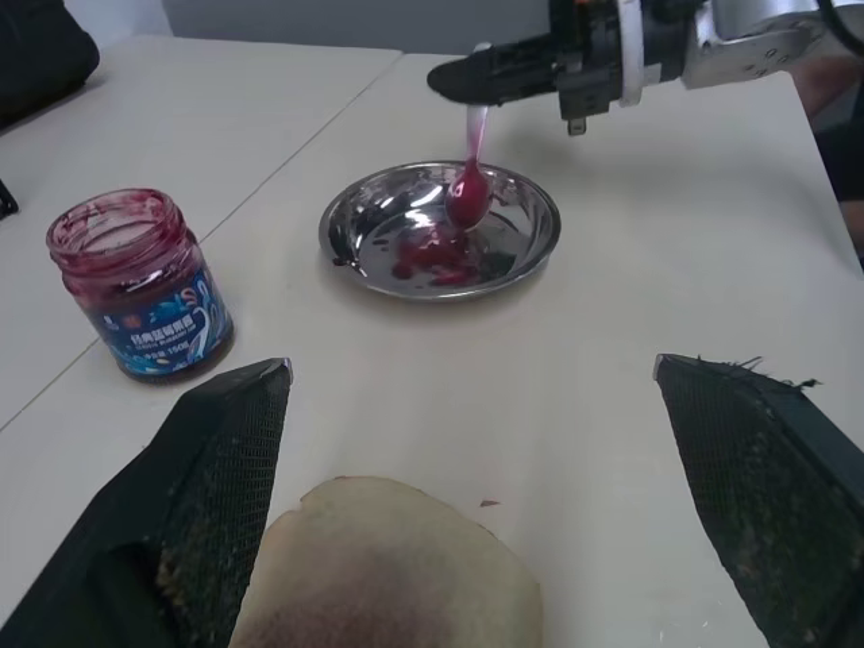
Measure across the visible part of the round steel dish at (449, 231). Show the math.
Physical span: about 13.5 cm
Endpoints: (319, 231), (559, 231)
Span in pixels = 559 - 319 = 240 px
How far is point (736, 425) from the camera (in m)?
0.076
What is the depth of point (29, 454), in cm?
23.4
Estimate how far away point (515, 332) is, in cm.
27.3
